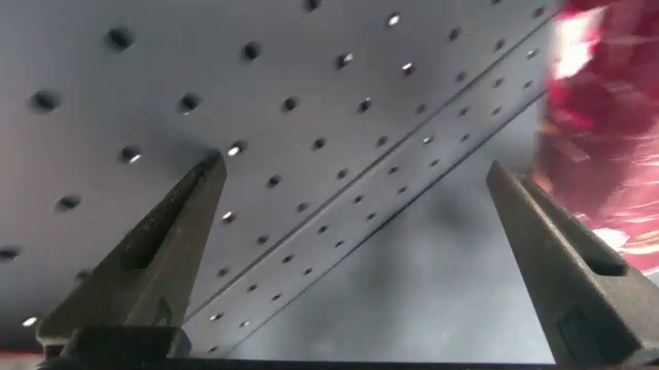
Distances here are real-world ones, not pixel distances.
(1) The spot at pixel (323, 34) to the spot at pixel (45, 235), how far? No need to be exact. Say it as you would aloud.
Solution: One hundred four millimetres
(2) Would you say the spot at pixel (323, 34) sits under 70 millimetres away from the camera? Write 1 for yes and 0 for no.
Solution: 0
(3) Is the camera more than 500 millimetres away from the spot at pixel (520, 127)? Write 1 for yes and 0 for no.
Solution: 0
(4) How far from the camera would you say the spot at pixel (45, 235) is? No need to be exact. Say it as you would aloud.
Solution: Ninety-eight millimetres
